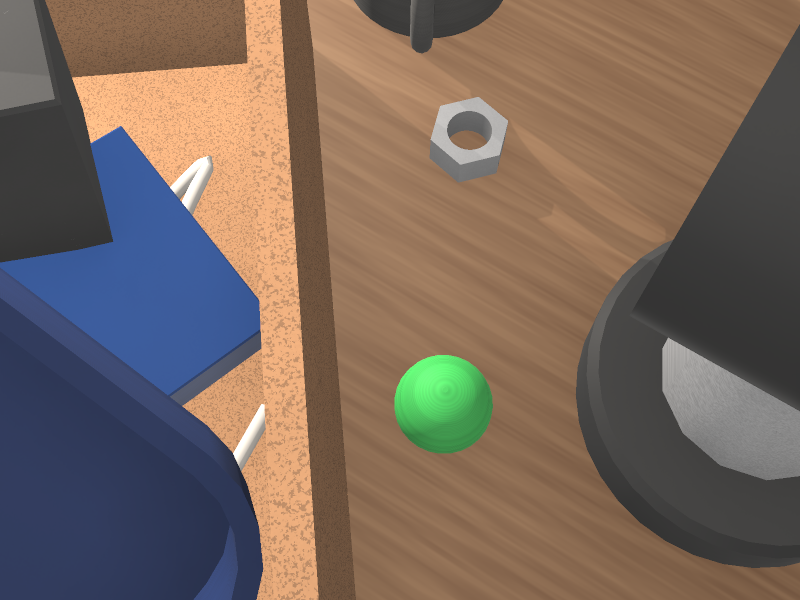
Next: the ball at pixel 443,404 or the spot at pixel 159,158, which is closer to the camera?
[A] the ball at pixel 443,404
[B] the spot at pixel 159,158
A
Depth to the nut at pixel 473,121, please.
[A] 48 centimetres
[B] 85 centimetres
A
Looking at this photo, would you say the spot at pixel 748,79 is nearer to the camera than the spot at pixel 243,291?
[A] Yes
[B] No
B
The spot at pixel 159,196 — depth?
[A] 40 centimetres
[B] 22 centimetres
[C] 6 centimetres
[D] 12 centimetres
A
Compared to the spot at pixel 93,521, how much farther from the lens is the spot at pixel 495,533?
[A] 18 centimetres
[B] 5 centimetres
[C] 10 centimetres
C
